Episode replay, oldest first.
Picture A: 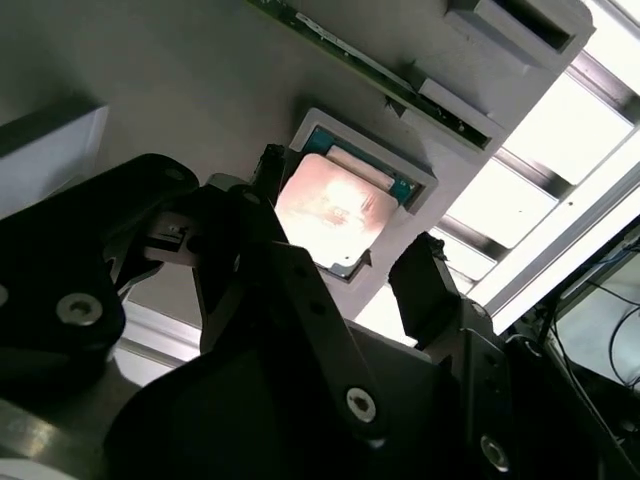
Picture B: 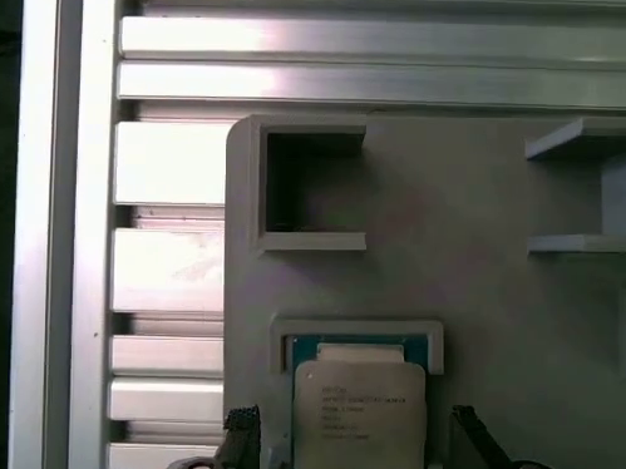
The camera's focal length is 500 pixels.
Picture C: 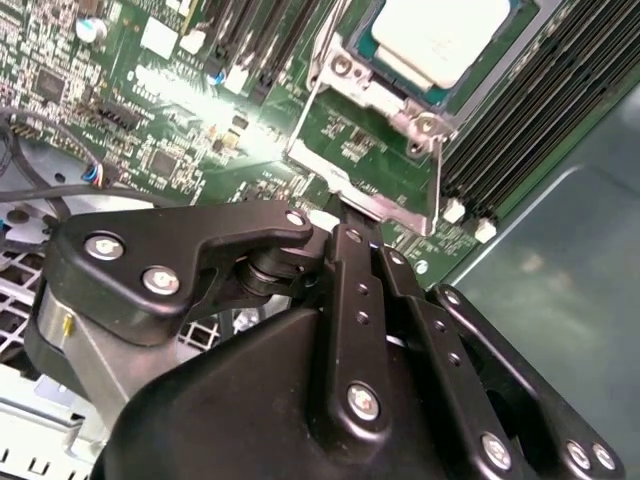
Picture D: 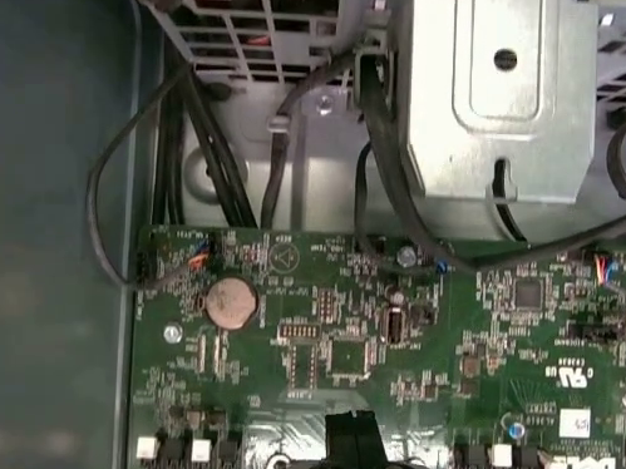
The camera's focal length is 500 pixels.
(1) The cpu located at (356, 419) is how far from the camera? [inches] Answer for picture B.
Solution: 6.3
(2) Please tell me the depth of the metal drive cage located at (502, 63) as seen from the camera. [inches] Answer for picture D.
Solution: 4.9
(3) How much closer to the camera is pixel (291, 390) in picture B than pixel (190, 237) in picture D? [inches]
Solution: 1.6
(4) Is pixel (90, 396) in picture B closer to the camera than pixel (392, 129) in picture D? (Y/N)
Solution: N.
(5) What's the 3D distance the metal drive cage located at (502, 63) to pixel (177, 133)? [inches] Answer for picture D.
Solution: 5.7
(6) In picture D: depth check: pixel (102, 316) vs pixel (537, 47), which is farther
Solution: pixel (102, 316)
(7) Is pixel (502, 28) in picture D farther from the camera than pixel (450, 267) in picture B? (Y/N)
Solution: N.
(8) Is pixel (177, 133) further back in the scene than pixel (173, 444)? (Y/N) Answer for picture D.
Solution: Y.
